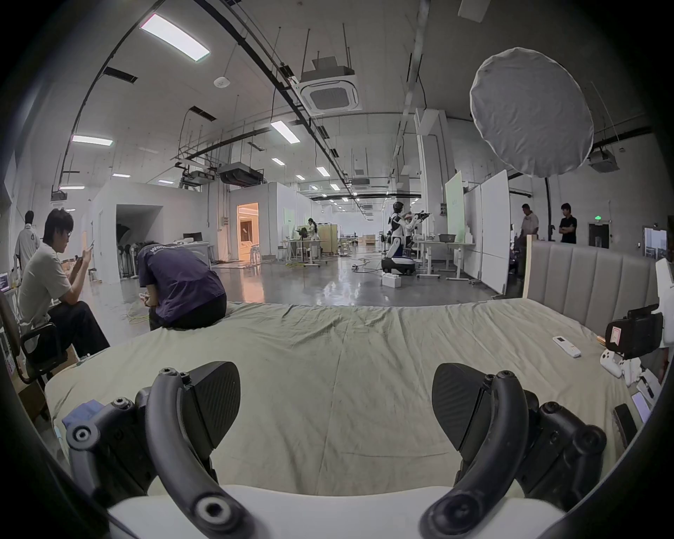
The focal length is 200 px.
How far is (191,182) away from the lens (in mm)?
5506

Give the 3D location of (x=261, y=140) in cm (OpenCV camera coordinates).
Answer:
(-265.5, -456.7, 577.0)

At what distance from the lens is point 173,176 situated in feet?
16.717

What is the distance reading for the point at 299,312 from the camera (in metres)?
0.924

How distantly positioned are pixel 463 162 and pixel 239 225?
324.30 inches

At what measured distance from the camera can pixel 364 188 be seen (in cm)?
729.2

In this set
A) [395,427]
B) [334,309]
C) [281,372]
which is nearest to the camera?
[395,427]

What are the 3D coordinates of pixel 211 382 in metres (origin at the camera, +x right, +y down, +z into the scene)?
(-0.061, 0.054, 0.074)

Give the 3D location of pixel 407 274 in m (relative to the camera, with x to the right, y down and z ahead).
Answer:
(1.453, 0.093, 4.000)

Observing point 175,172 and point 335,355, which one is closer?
point 335,355

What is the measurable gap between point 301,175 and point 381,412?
8361 mm

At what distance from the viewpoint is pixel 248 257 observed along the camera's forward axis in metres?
6.837

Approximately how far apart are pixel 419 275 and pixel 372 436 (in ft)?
12.448

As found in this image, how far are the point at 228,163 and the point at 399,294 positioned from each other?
23.442 ft

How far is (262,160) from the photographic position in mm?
6445

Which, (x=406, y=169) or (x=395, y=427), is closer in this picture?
(x=395, y=427)

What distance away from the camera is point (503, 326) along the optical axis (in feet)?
1.988

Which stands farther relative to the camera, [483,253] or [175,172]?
[175,172]

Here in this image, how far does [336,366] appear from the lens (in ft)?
1.671

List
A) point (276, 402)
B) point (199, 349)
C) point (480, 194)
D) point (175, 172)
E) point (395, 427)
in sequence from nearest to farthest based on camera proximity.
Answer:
1. point (395, 427)
2. point (276, 402)
3. point (199, 349)
4. point (480, 194)
5. point (175, 172)

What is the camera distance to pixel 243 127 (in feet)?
14.583

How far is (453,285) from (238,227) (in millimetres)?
7124

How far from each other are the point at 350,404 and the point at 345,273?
4.074 meters
